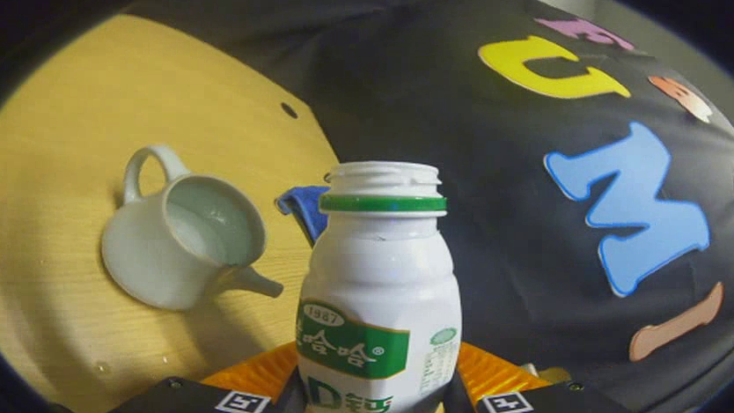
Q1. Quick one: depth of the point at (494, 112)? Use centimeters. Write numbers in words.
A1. forty-nine centimetres

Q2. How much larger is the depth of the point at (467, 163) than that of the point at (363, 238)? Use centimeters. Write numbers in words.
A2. forty-one centimetres

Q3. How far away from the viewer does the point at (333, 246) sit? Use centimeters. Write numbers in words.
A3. eight centimetres

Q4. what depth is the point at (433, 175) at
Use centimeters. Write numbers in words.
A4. nine centimetres

